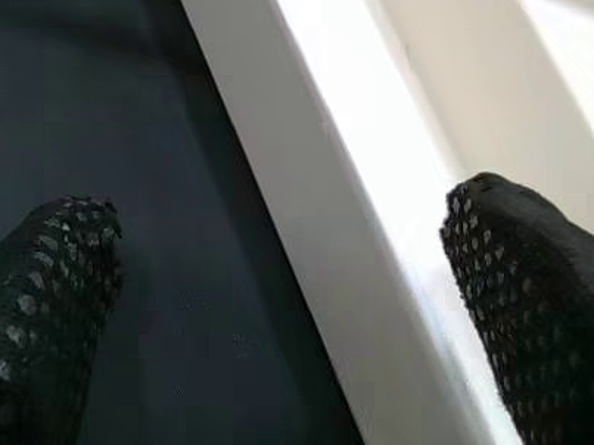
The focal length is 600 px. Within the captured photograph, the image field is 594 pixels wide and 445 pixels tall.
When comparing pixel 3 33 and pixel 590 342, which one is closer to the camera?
pixel 590 342

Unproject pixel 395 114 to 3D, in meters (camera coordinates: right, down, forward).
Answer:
(0.029, -0.032, 0.179)

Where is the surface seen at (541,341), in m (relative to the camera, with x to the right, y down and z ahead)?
(0.028, 0.014, 0.073)

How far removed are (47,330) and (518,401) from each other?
5.6cm

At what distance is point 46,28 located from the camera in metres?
0.14

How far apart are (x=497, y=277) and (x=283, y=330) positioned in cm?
5.6

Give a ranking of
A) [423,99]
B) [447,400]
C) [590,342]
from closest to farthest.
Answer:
1. [590,342]
2. [447,400]
3. [423,99]

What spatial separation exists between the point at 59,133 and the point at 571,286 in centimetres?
10.4

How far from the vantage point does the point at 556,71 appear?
0.536ft

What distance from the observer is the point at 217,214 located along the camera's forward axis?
137 millimetres

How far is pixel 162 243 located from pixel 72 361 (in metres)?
0.06

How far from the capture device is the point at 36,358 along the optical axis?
63mm

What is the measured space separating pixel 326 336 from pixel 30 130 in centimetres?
7.6

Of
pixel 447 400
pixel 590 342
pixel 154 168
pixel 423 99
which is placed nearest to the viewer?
pixel 590 342

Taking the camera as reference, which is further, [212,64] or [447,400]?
[212,64]

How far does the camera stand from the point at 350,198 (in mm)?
104

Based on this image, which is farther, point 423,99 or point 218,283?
point 423,99

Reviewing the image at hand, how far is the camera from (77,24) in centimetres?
14.0

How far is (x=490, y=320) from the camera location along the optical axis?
0.280 feet

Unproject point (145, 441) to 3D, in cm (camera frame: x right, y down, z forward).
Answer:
(-2.7, 3.9, 10.7)

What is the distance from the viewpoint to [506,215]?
0.08 m

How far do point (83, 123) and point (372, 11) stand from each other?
0.10 meters

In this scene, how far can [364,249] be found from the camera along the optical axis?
0.10 metres
